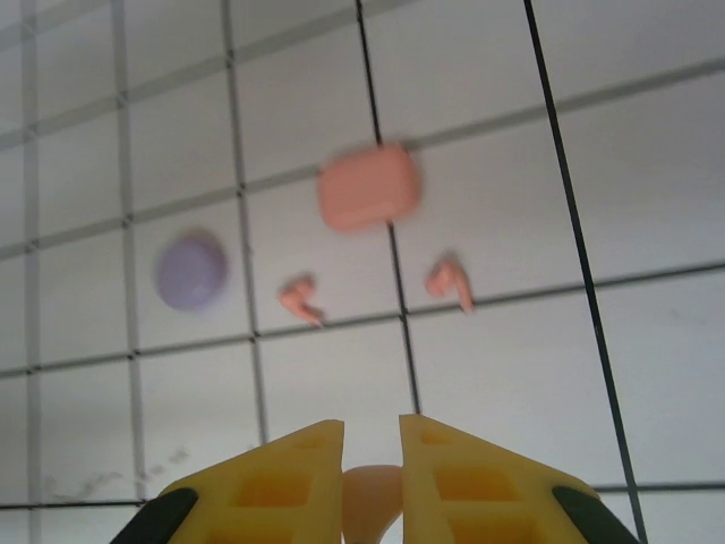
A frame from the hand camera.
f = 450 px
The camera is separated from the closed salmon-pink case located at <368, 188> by 25 cm.
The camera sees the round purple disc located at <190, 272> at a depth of 29 cm.
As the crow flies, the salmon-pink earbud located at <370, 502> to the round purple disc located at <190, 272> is 24 cm.
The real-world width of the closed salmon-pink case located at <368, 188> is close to 6 cm.
